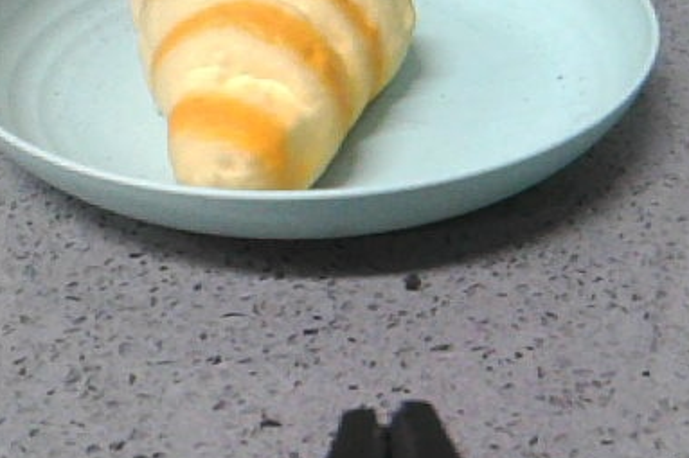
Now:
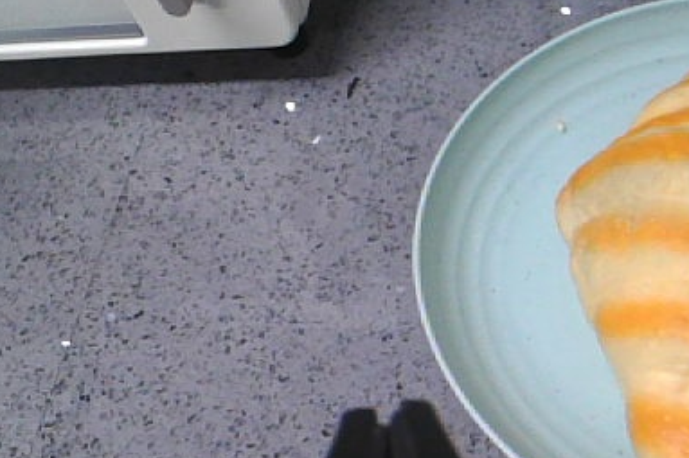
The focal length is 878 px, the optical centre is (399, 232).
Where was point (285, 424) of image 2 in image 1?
out of view
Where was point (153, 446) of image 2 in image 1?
out of view
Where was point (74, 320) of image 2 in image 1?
out of view
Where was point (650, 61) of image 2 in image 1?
out of view
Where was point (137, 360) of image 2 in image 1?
out of view
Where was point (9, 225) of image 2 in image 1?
out of view
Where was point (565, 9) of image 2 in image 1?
out of view
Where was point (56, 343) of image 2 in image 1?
out of view
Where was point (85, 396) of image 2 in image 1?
out of view
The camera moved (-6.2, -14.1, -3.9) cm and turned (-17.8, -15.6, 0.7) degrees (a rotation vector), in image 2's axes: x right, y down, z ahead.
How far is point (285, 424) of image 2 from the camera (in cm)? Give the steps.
In image 1: out of view, so can't triangulate
Depth by eye ~ 28.5 cm
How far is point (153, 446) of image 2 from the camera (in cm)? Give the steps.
In image 1: out of view, so can't triangulate
Depth by eye ~ 29.0 cm
